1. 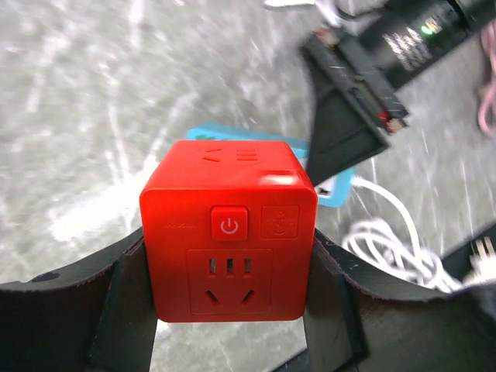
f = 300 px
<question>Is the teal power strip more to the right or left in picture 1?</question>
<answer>Right</answer>
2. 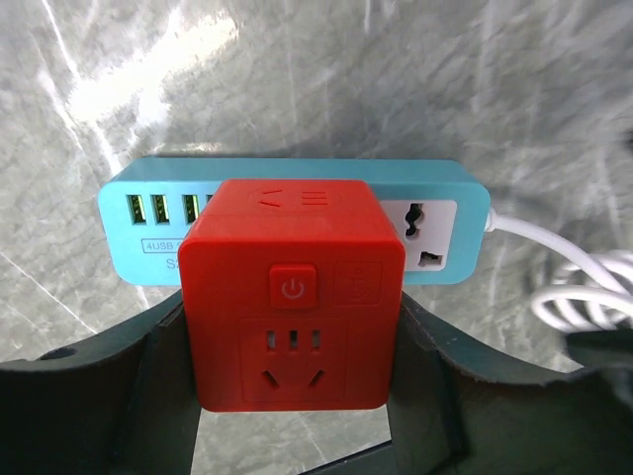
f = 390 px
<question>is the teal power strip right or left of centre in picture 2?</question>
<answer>Left</answer>
